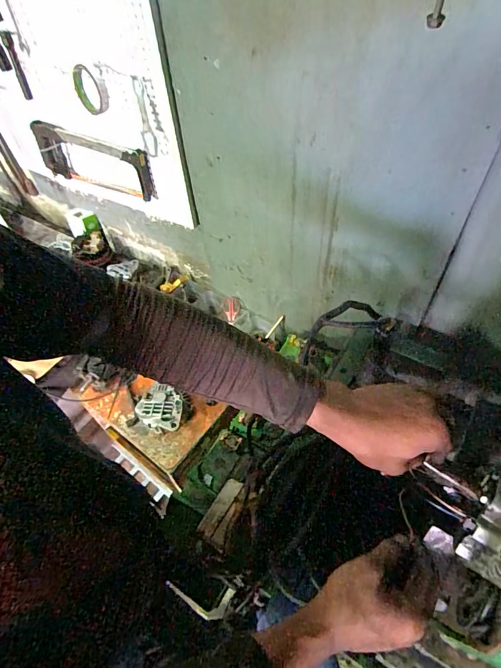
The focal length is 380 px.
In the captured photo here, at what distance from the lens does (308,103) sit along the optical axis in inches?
24.45

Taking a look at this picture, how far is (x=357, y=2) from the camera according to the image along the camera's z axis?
0.514m

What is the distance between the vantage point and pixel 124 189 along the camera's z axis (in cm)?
103.2

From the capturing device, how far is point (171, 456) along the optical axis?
0.967 m

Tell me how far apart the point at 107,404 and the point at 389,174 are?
893 millimetres

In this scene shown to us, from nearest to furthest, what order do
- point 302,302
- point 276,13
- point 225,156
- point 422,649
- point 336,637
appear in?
1. point 336,637
2. point 422,649
3. point 276,13
4. point 225,156
5. point 302,302

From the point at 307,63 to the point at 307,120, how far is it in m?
0.077

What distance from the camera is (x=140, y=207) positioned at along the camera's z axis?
3.438ft

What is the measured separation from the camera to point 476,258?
2.083ft

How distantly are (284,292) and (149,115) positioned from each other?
49.3 centimetres

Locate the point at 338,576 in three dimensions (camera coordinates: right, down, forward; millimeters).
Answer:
(82, 228, 359)

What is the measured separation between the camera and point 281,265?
2.963ft

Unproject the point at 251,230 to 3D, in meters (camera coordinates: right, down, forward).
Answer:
(0.002, -0.243, 0.894)

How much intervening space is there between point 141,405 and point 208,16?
821mm

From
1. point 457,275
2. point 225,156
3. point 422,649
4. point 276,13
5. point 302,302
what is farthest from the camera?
point 302,302

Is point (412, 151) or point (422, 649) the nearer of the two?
point (422, 649)

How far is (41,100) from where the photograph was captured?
0.971 m

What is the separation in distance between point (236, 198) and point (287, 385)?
23.93 inches

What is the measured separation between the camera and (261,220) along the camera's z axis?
0.857 metres

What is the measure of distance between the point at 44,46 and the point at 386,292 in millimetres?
906

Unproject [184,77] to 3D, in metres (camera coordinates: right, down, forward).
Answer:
(-0.124, -0.480, 0.715)

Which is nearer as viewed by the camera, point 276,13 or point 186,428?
point 276,13

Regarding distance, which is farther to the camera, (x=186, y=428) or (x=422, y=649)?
(x=186, y=428)
